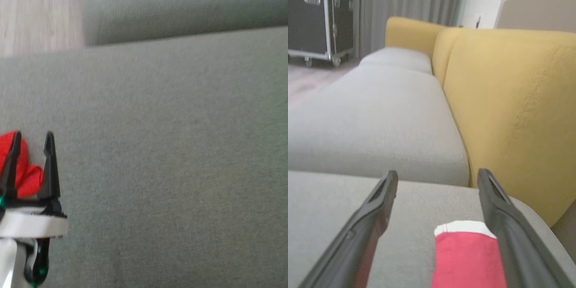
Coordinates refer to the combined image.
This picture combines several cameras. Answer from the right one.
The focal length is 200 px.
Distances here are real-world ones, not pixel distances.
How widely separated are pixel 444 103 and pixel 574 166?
59.8 cm

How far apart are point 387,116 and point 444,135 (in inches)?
7.43

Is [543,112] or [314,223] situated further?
[543,112]

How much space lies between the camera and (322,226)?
0.828 ft

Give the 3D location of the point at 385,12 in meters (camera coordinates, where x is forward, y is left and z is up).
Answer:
(2.984, 0.681, 1.899)

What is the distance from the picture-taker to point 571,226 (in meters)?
0.566

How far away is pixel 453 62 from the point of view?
4.065ft

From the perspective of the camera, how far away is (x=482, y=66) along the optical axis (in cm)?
67.3

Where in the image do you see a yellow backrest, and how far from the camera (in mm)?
(529,92), 416 mm

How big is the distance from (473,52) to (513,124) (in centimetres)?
49.6

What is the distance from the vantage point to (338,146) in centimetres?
49.1

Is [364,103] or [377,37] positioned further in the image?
[377,37]

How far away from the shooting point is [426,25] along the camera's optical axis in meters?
2.380

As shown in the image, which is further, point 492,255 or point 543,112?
point 543,112

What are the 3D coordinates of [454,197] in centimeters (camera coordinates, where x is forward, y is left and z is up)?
(36.9, -4.4, -10.2)

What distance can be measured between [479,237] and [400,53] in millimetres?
2135

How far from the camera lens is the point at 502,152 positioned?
47.9 cm

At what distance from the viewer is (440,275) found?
190 millimetres
